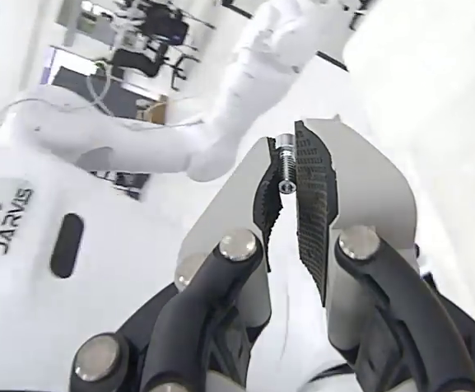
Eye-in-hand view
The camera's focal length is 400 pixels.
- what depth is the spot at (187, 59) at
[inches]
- ~174.5 inches.
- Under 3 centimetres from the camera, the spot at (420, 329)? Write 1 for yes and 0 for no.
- 0
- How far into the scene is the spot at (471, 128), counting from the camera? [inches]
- ~18.9 inches.
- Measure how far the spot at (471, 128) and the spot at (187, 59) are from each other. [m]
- ~4.294 metres.
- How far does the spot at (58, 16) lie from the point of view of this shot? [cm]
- ~590.0 centimetres.
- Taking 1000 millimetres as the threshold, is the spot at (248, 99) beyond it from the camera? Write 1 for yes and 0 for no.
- 0
